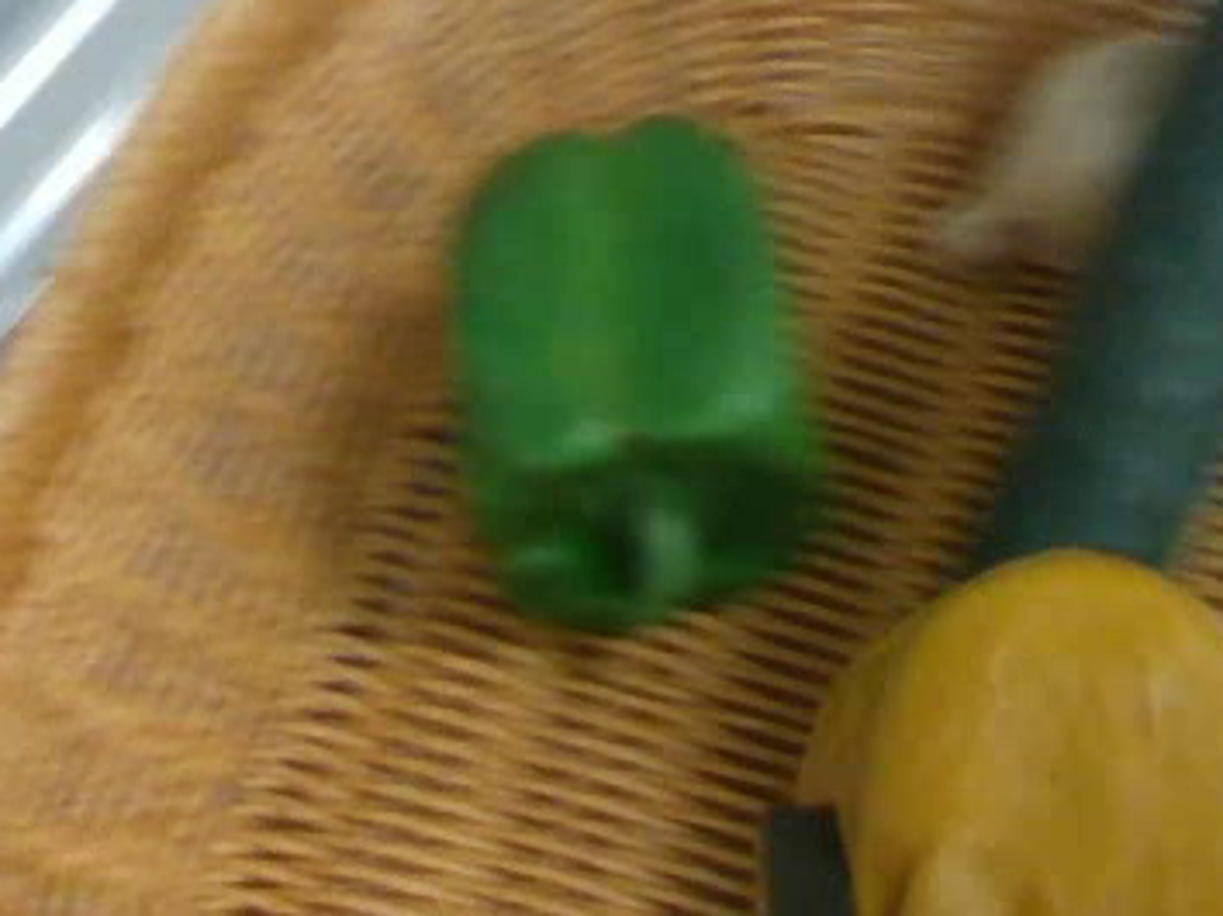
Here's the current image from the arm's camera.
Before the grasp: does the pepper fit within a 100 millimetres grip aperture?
Yes
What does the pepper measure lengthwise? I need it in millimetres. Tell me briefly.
The object referred to as the pepper is roughly 88 millimetres long.
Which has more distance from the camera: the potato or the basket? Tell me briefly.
Of the two, the basket and the potato, the farther is the basket.
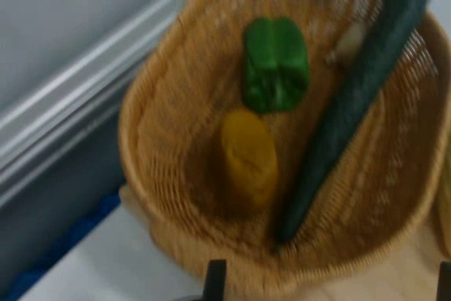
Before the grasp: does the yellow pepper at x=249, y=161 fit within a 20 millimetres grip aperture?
No
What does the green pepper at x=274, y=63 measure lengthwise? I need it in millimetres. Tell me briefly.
The object referred to as the green pepper at x=274, y=63 is roughly 93 millimetres long.
